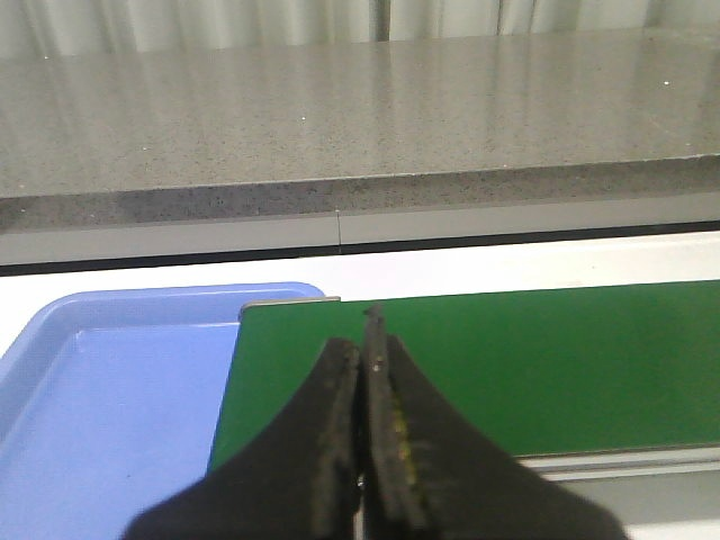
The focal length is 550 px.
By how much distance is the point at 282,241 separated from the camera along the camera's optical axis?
61.5 centimetres

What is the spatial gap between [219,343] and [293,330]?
0.391 ft

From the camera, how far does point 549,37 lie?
3.424 ft

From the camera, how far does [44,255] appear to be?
0.610 meters

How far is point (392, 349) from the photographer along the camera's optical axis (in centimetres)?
10.5

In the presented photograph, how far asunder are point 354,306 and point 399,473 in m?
0.363

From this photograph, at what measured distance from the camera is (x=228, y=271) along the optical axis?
603 mm

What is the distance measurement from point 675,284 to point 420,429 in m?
0.424

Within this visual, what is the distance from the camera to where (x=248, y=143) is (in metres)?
0.662

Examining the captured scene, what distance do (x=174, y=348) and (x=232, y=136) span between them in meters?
0.293

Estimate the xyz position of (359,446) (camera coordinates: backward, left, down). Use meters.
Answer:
(-0.098, 0.000, 0.035)

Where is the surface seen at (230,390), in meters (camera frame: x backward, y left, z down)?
(-0.365, 0.086, 0.096)

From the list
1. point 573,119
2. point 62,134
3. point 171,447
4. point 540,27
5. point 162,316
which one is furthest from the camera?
point 540,27

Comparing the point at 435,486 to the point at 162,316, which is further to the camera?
the point at 162,316

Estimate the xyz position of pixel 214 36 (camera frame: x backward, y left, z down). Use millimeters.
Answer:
(-1063, 281, -399)

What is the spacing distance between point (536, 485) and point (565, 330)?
0.354 metres

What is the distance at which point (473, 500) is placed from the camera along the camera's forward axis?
6.0cm

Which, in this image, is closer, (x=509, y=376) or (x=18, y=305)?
(x=509, y=376)

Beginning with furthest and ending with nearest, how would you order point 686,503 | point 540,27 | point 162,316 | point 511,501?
point 540,27 > point 162,316 > point 686,503 > point 511,501

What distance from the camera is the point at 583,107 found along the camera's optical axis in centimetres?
70.2

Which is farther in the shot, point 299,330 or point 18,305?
point 18,305

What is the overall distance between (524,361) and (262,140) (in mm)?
430

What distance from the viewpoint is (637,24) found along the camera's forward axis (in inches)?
42.56
